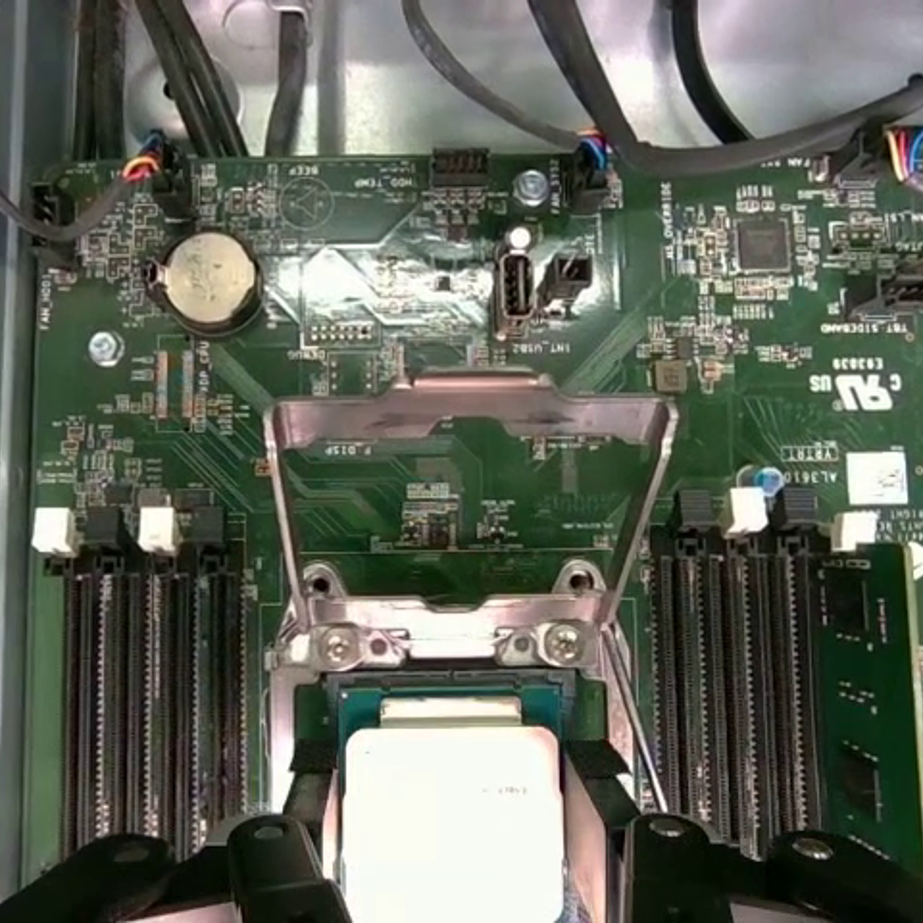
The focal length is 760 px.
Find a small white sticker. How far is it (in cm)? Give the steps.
Location: (873, 472)
Edge pixels: (847, 477), (906, 477)
Size in pixels = 906 - 847 = 59 px
True size: about 1.3 cm
Depth = focal length * true size / size in pixels = 760 * 1.3 / 59 = 16.7 cm
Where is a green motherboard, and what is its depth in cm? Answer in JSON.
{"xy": [720, 299], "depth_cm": 16.9}
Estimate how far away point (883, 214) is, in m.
0.17
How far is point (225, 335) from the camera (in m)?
0.17
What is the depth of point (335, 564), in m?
0.16
